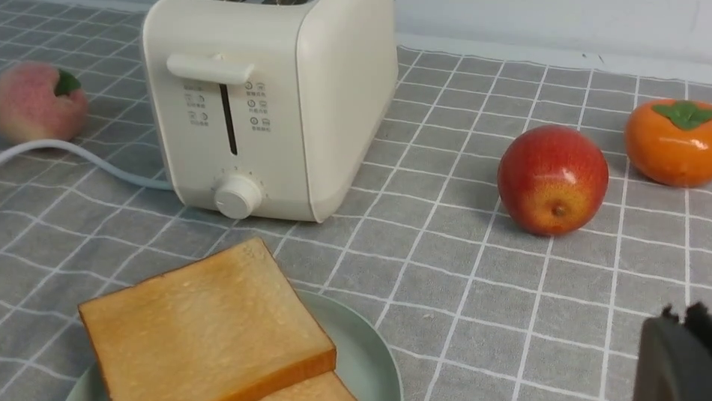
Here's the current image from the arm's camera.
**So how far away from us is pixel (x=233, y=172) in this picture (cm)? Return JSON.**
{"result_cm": 49.6}

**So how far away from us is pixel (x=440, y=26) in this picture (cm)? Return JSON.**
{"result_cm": 80.8}

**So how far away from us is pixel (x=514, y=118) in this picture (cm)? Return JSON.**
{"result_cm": 65.2}

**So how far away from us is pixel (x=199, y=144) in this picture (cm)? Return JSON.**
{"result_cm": 48.9}

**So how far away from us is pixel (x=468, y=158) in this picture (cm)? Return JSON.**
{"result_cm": 59.9}

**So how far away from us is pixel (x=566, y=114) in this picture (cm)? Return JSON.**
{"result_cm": 65.1}

